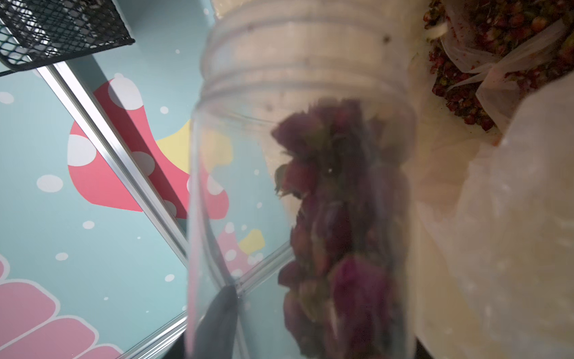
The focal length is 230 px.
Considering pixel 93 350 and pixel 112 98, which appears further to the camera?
pixel 93 350

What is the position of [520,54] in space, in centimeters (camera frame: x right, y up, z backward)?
(20.6, 10.3, -18.5)

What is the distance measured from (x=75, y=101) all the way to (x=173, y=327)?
49.3cm

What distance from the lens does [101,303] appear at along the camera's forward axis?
476 millimetres

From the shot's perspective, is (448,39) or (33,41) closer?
(33,41)

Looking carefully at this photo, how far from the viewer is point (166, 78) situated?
37.4 cm

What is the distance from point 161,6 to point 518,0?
423 mm

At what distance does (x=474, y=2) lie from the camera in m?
0.208

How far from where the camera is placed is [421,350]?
0.201ft

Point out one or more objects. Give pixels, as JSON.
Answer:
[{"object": "clear jar", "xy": [297, 120]}]

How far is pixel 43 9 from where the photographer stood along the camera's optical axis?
6.78 inches

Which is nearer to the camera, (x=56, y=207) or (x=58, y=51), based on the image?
(x=58, y=51)

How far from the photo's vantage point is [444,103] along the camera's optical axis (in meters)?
0.261

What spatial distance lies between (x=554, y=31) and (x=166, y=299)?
28.29 inches

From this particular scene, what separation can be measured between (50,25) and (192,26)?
220 millimetres

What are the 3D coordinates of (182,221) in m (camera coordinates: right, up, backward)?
(-0.215, -0.079, -0.484)

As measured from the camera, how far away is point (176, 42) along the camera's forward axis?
0.359 metres

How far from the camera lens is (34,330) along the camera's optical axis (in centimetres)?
43.5
